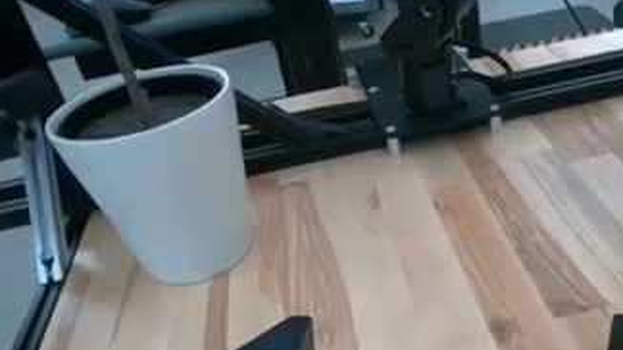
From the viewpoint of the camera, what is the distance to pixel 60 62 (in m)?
0.938

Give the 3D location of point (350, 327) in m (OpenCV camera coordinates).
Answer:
(0.029, 0.108, 0.431)

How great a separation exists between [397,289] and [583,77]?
383mm

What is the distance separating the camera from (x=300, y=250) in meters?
0.526

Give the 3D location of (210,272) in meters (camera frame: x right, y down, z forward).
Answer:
(-0.080, 0.080, 0.518)

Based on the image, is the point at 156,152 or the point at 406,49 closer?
the point at 156,152

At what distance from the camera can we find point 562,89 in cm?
64.5

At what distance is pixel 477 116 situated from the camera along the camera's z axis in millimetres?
615

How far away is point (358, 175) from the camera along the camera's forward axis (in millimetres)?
614

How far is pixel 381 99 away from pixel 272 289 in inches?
11.24

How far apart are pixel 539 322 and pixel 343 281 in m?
0.154

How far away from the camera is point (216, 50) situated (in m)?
1.041

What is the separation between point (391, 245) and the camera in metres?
0.505

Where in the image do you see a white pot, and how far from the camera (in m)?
(158, 166), 0.457 m

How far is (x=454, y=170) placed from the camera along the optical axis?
585 millimetres

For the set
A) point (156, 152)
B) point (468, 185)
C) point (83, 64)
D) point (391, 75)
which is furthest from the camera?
point (83, 64)

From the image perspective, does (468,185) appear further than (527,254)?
Yes

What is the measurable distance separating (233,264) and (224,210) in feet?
0.170
